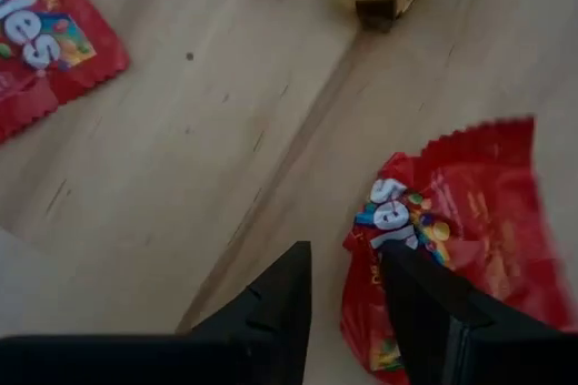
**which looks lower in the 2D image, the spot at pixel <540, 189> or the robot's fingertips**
the robot's fingertips

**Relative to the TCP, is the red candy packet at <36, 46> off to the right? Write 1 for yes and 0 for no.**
0

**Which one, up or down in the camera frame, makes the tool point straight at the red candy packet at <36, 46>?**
up

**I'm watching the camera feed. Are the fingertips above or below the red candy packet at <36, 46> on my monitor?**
below

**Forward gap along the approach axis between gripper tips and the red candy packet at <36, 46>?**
2.9 cm

